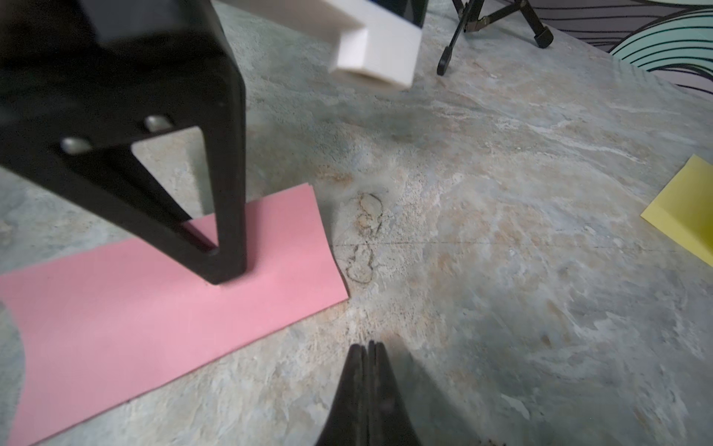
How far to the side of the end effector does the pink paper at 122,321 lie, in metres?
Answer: 0.099 metres left.
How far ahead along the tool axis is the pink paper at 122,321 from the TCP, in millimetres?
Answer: 11 millimetres.
